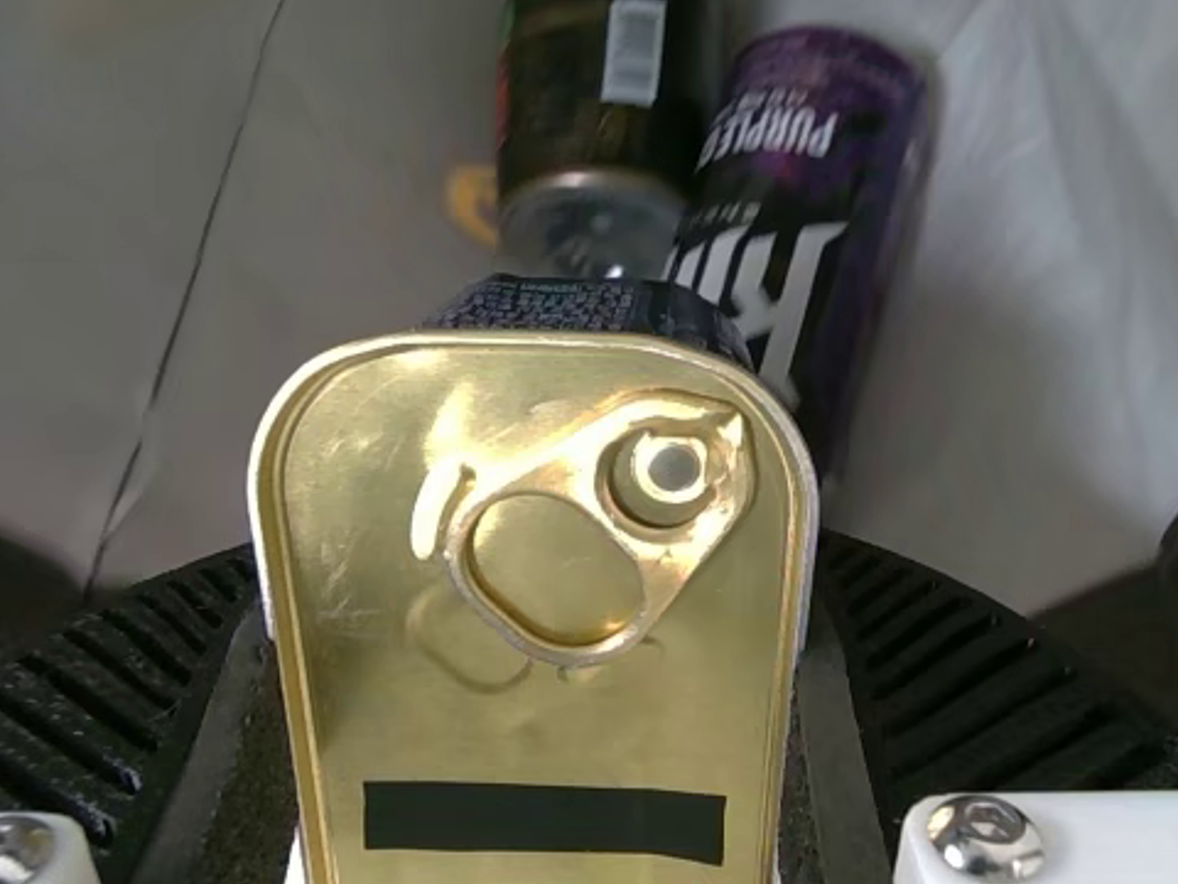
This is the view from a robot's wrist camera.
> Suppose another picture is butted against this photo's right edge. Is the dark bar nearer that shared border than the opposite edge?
No
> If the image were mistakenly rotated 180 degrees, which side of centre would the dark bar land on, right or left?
Right
